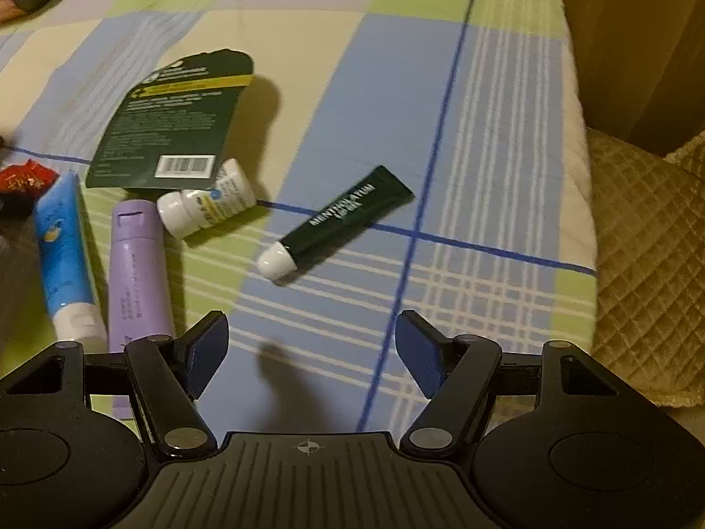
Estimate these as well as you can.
**Question:** If a robot misplaced the blue tube at 61,244 onto the dark green card at 181,115's location, which direction in the image fixes it, right or left? Return JSON.
**Answer:** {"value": "left"}

**Question:** Suppose the small white bottle at 206,202 stays put and the blue tube at 61,244 gets nudged toward it. Seen from the camera, does the blue tube at 61,244 slide right or left? Return JSON.
**Answer:** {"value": "right"}

**Question:** If the image were rotated 180 degrees, which side of the dark green tube at 343,216 would the dark green card at 181,115 be on, left or right? Return JSON.
**Answer:** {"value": "right"}

**Question:** In 'from the camera, the small white bottle at 206,202 is on the ___ of the dark green tube at 343,216', which option is incorrect, right or left? Return JSON.
**Answer:** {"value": "right"}

